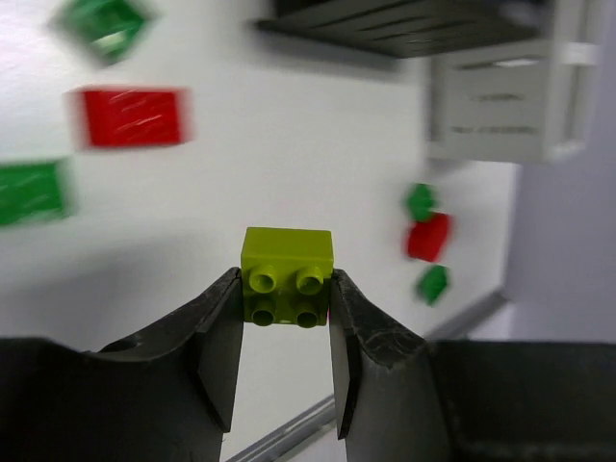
Prompt: Along the viewing direction, how far away is point (554, 199) in millimeters?
Response: around 653 millimeters

Prompt: Quick one: depth of point (33, 47) in millimeters?
Response: around 188 millimeters

Prompt: Distance of point (494, 98) from the lens in millimeters?
Response: around 370 millimeters

Prompt: i need the depth for point (468, 207)
Measure in millimeters.
Response: around 545 millimeters

Prompt: Is point (19, 29) more in the foreground than point (482, 38)? Answer yes or no.
Response: yes

Prompt: Along the viewing direction, how far away is point (408, 173) in millimeters?
Response: around 427 millimeters

